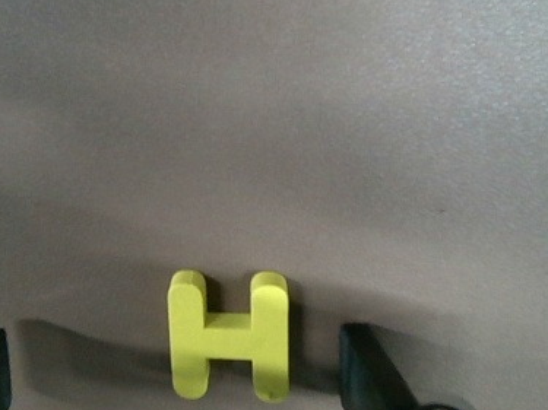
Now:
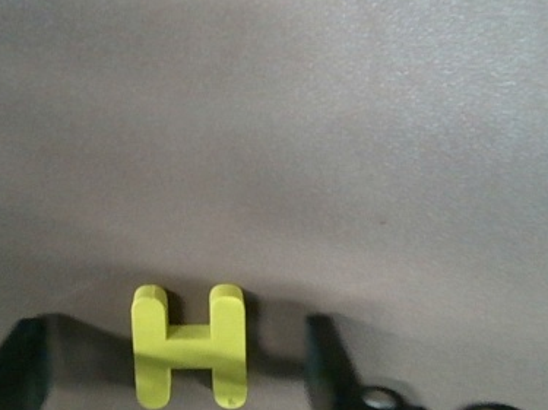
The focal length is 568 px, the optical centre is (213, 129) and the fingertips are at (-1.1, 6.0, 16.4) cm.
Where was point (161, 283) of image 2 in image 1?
[200, 269]
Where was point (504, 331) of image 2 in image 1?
out of view
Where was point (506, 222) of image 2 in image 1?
out of view
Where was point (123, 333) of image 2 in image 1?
[159, 319]
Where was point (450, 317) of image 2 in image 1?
[518, 319]
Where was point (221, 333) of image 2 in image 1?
[262, 323]
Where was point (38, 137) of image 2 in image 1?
[72, 113]
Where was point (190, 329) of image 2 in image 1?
[229, 318]
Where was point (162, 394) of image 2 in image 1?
[200, 384]
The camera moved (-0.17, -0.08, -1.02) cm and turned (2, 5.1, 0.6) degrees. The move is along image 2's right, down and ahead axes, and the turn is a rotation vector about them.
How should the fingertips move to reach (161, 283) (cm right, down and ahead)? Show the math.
Same point in image 1: (200, 269)
Lens distortion: small, but the point shifts too little to triangulate reliably
Estimated depth ≈ 15.2 cm
Right of the camera = (x - centre x) × depth / focal length = (161 - 213) × 15.2 / 568 = -1.4 cm
Down from the camera = (y - centre y) × depth / focal length = (283 - 129) × 15.2 / 568 = 4.1 cm
Offset = (right, down, depth) - fingertips = (-1.4, 4.1, 15.2) - (-1.1, 6.0, 16.4) = (-0.3, -1.9, -1.2) cm
Would closing now pinch that exact spot? no
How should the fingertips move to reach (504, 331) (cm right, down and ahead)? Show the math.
Same point in image 1: out of view, so can't triangulate
Estimated depth ≈ 15.1 cm
Right of the camera = (x - centre x) × depth / focal length = (504 - 213) × 15.1 / 568 = 7.7 cm
Down from the camera = (y - centre y) × depth / focal length = (331 - 129) × 15.1 / 568 = 5.4 cm
Offset = (right, down, depth) - fingertips = (7.7, 5.4, 15.1) - (-1.1, 6.0, 16.4) = (8.8, -0.6, -1.3) cm
Would closing now pinch that exact spot? no
